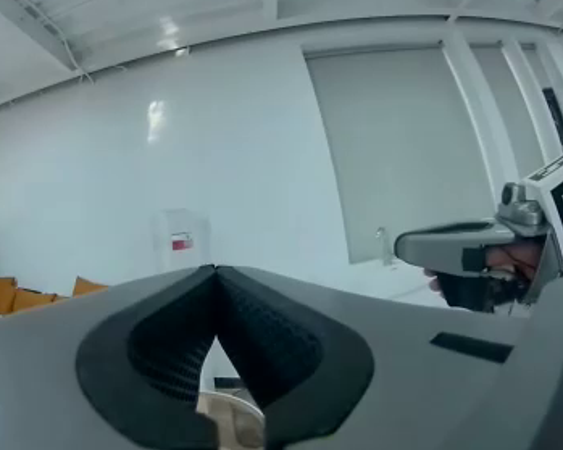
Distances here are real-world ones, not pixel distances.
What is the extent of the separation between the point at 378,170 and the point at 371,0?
150.7 cm

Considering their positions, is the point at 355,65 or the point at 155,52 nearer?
the point at 155,52

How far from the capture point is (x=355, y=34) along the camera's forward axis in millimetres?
1752

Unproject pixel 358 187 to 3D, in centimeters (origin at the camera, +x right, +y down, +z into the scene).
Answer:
(60.6, -26.7, 193.3)

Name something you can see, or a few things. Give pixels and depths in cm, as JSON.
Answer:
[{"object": "table", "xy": [213, 371], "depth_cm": 171.3}]

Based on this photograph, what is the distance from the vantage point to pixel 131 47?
4.719 feet

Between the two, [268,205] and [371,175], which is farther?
[371,175]

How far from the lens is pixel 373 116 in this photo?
1.950 metres

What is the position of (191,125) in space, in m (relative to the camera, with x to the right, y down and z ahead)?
(-0.680, -0.757, 1.668)

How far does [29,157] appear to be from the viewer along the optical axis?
152.3 centimetres

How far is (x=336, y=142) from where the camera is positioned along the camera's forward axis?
1.917 metres

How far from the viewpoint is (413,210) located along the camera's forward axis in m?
1.979

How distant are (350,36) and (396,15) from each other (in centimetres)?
50.6

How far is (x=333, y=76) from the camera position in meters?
1.918

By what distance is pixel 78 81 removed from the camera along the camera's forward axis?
1.545 meters

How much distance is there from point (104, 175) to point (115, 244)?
0.587m

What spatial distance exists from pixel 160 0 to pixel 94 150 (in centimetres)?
140.4

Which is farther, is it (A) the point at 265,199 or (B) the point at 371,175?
(B) the point at 371,175
